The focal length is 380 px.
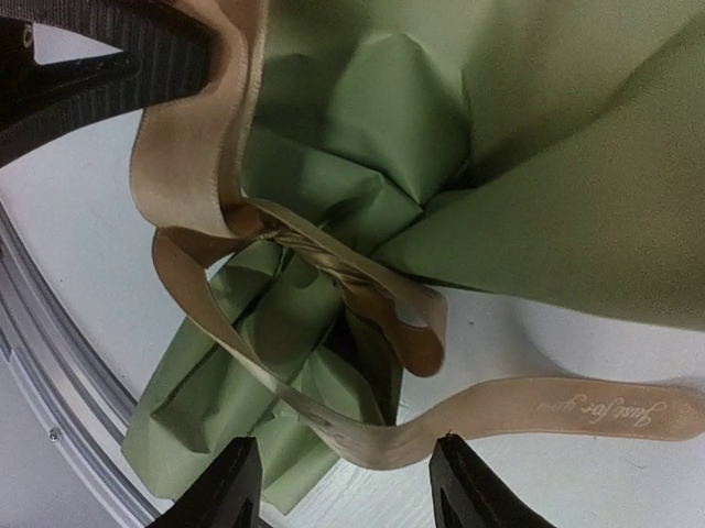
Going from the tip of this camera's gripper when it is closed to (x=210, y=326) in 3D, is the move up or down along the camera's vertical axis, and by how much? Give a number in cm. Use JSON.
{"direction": "up", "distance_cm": 3.5}

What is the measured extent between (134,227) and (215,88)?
0.540 feet

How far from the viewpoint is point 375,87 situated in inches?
4.48

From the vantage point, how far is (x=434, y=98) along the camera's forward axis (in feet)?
0.375

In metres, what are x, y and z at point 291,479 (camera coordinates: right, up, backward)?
(-0.025, -0.103, -0.161)

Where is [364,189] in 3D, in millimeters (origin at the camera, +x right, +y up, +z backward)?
(6, 23, -115)

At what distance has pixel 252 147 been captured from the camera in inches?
4.63

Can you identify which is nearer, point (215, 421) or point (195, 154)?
point (195, 154)

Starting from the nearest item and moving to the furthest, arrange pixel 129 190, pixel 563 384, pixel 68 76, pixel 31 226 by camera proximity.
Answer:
pixel 68 76
pixel 563 384
pixel 129 190
pixel 31 226

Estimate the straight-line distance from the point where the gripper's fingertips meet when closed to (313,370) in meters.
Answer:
0.034

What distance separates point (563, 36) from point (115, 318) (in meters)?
0.262

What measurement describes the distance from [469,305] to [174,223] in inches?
4.69

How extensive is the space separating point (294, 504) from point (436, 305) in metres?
0.137

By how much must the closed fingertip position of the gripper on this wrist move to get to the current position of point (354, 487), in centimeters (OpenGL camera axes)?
(0.3, -6.0, -7.2)

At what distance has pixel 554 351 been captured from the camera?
144mm

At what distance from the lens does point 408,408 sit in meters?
0.160

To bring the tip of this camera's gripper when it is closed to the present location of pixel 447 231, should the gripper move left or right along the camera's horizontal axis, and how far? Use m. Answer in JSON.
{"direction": "right", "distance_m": 0.023}

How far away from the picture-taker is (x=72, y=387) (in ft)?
0.689

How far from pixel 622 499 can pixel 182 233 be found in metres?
0.226

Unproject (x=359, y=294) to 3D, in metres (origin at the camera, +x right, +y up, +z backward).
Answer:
(0.004, -0.009, -0.113)

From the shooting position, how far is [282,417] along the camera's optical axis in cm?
15.0

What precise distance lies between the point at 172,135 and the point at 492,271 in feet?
0.261

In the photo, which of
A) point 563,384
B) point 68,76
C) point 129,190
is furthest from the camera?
point 129,190

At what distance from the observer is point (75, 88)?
6.4 centimetres

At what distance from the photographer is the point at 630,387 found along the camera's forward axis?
0.431ft

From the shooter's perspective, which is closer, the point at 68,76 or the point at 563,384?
the point at 68,76

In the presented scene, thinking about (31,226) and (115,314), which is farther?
(31,226)
